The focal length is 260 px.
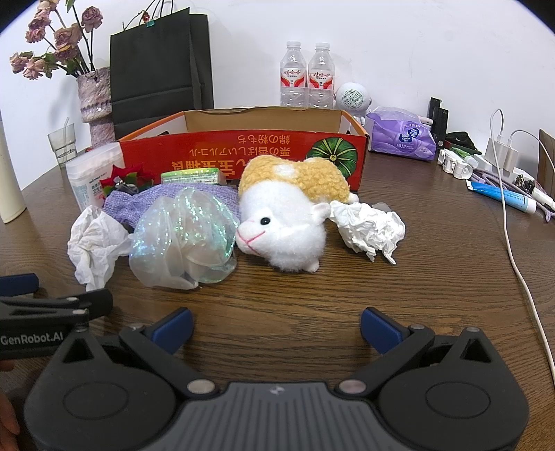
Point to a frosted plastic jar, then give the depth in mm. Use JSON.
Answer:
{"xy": [87, 173], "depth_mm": 198}

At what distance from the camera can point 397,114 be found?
1.392 feet

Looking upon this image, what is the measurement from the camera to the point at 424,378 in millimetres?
53

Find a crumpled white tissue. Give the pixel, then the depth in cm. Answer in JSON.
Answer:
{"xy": [95, 241], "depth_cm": 17.9}

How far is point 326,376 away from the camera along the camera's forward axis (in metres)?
0.126

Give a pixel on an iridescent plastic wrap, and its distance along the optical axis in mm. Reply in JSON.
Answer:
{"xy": [187, 236], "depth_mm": 150}

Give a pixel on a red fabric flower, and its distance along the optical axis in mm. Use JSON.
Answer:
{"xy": [127, 177], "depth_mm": 210}

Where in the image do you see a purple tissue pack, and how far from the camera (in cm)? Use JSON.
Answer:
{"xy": [402, 137], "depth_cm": 40.3}

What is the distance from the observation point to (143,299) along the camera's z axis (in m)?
0.167

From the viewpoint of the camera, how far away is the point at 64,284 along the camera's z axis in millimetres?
172

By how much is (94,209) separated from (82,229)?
0.028 m

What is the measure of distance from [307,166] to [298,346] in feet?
0.485

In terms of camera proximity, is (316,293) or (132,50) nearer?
(316,293)

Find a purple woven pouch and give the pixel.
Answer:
(150,199)

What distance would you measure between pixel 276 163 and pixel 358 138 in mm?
113

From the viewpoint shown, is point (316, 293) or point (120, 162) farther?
point (120, 162)

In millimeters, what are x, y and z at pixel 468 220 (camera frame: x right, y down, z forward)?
(239, -37, 258)

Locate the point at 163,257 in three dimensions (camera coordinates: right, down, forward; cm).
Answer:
(-6.8, 0.5, 14.3)

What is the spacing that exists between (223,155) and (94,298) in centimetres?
21.4

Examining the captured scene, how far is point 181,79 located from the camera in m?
0.447

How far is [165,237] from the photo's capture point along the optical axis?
14.4cm

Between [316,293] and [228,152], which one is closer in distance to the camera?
[316,293]

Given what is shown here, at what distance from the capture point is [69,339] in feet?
0.209
